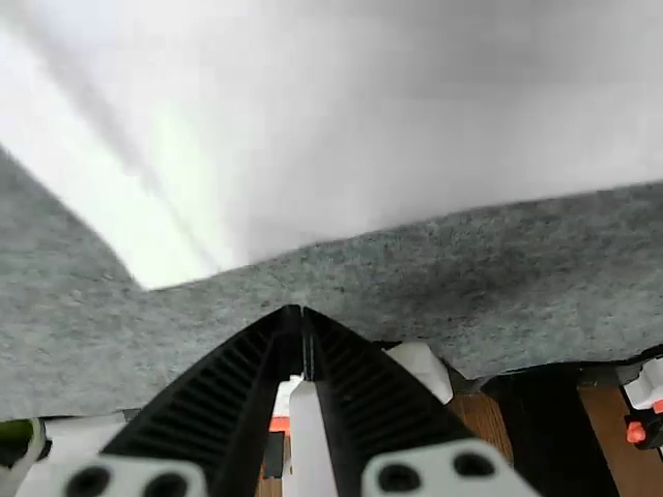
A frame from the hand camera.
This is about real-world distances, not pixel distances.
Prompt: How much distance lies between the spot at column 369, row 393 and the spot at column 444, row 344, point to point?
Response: roughly 14.0 cm

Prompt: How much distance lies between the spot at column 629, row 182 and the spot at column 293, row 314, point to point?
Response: roughly 11.5 cm

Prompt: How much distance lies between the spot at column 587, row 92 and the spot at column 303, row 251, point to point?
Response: roughly 9.3 cm

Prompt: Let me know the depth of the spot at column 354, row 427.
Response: roughly 8.6 cm

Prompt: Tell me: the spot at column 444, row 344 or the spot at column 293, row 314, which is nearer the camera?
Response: the spot at column 293, row 314

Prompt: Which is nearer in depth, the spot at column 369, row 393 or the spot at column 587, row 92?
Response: the spot at column 369, row 393

